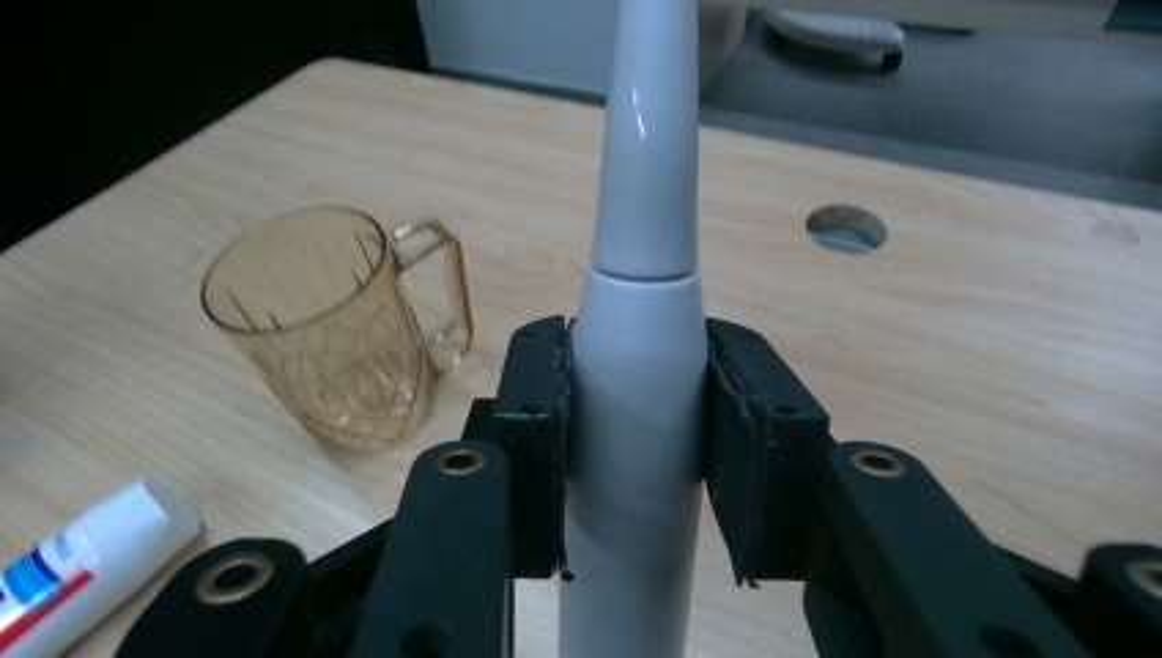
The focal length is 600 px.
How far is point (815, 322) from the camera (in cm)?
33.3
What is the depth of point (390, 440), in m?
0.298
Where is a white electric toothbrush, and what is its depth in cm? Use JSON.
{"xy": [639, 330], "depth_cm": 8.6}
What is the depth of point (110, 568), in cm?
24.1
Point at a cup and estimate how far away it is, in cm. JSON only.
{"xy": [349, 341], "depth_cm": 24.1}
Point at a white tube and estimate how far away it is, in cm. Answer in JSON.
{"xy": [78, 574], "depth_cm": 23.6}
